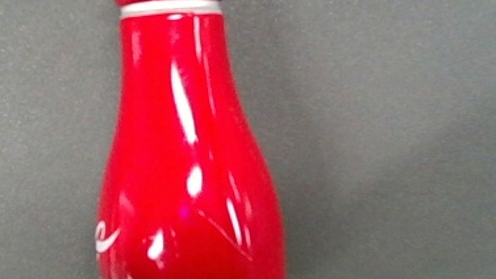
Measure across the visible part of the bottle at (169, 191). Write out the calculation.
Real size ≈ 4.3 cm
Endpoints: (101, 194), (272, 188)
Size in pixels = sqrt((272 - 101)^2 + (194 - 188)^2) = 171 px
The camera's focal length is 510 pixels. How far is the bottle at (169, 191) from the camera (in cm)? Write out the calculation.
Depth = focal length * real size / size in pixels = 510 * 4.3 / 171 = 12.8 cm
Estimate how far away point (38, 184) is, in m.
0.17
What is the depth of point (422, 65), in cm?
16.0
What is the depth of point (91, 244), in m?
0.17
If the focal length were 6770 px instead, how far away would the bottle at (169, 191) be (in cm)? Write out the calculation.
Depth = focal length * real size / size in pixels = 6770 * 4.3 / 171 = 170.2 cm
